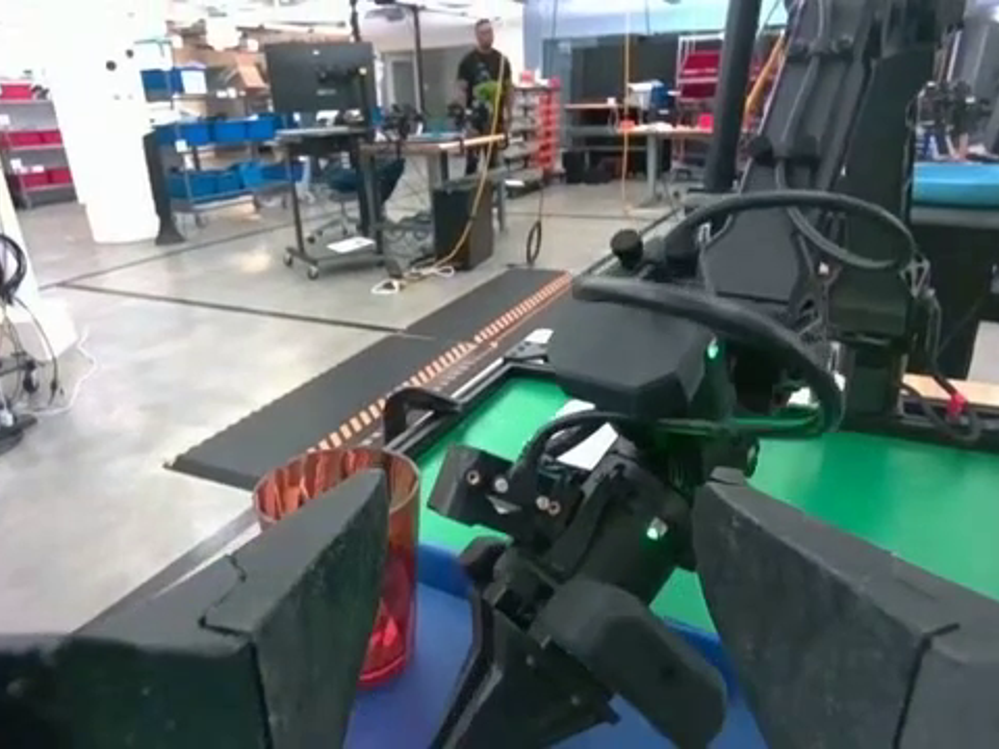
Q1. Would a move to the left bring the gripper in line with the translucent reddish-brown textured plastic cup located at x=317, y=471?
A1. Yes

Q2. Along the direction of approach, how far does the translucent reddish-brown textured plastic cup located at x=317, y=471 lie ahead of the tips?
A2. 29.3 centimeters

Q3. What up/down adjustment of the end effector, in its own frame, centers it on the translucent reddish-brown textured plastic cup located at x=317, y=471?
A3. 14.7 centimeters down

